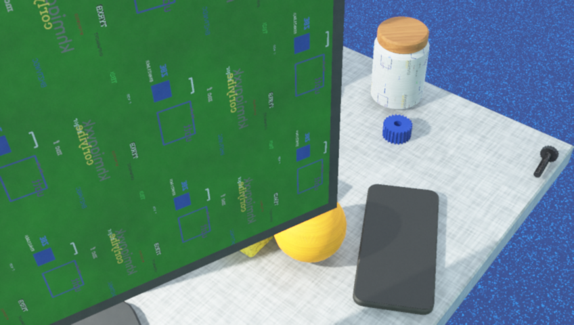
the jar at (x=399, y=62) camera depth: 31.0 inches
the spot at (x=47, y=263) z distance from camera: 18.0 inches
the phone at (x=398, y=250) z distance from camera: 26.7 inches
depth separation the spot at (x=122, y=136) to the bolt at (x=546, y=157): 13.2 inches
measured depth of the gear at (x=396, y=129): 31.1 inches
camera-to-spot at (x=455, y=275) distance: 26.2 inches
